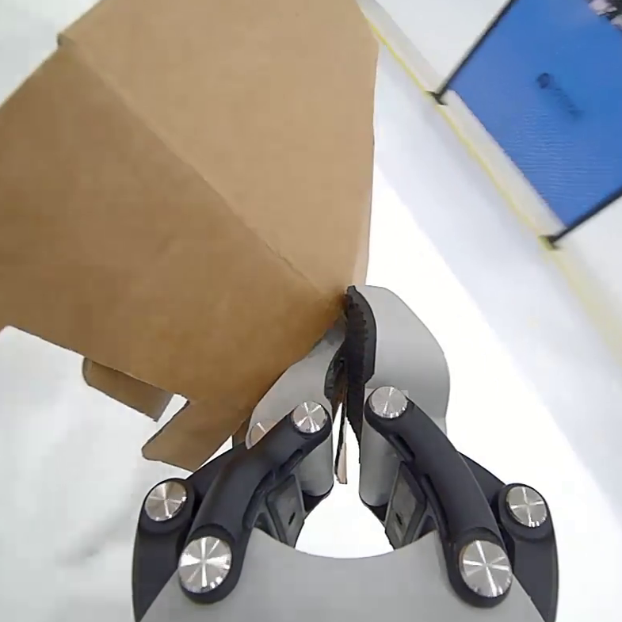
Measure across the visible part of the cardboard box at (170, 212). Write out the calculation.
Real span ≈ 8.2 cm
Opposite edges: (24, 82), (315, 341)
Apparent span = √((315 - 24)² + (341 - 82)²) = 390 px
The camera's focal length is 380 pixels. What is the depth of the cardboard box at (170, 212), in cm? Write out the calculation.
Distance from the camera = focal length · real span / apparent span = 380 · 8.2 / 390 = 8.0 cm
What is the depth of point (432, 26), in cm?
271.1
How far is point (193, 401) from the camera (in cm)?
9.8
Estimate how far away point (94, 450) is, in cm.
22.1
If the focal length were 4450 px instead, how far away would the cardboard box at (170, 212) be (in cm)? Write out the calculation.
Distance from the camera = focal length · real span / apparent span = 4450 · 8.2 / 390 = 93.6 cm
